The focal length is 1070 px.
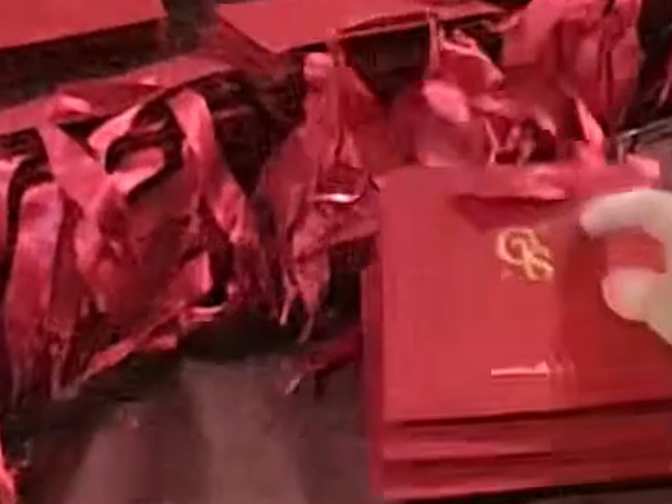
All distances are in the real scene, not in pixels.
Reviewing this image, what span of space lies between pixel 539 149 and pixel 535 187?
0.083 meters

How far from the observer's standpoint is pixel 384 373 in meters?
0.521

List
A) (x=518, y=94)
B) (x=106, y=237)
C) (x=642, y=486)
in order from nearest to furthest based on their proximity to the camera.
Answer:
(x=642, y=486) → (x=106, y=237) → (x=518, y=94)

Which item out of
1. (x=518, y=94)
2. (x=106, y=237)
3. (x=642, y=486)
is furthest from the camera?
(x=518, y=94)

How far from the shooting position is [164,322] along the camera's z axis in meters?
0.576

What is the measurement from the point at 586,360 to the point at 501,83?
0.174m

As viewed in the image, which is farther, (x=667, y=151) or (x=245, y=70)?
(x=667, y=151)

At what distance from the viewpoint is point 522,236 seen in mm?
538

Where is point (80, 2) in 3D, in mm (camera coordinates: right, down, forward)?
(-197, -194, 841)

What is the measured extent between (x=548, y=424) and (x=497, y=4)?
258mm

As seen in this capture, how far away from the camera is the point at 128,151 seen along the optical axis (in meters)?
0.569

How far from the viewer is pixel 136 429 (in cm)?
56.6

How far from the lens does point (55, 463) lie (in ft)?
1.814

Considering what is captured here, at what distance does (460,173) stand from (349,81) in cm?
8.2

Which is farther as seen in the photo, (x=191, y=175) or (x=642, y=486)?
(x=191, y=175)

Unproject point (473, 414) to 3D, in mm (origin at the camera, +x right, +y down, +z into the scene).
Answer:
(66, 78, 512)

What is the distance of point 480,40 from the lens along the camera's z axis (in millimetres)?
621

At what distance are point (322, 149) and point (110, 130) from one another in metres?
0.111

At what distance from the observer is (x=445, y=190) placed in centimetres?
53.5

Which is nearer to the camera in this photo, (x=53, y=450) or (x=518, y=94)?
(x=53, y=450)

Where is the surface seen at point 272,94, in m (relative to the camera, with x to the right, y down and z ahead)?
(-0.035, -0.086, 0.584)

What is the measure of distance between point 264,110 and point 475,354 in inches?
7.06

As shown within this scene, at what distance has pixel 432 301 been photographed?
52.6 cm
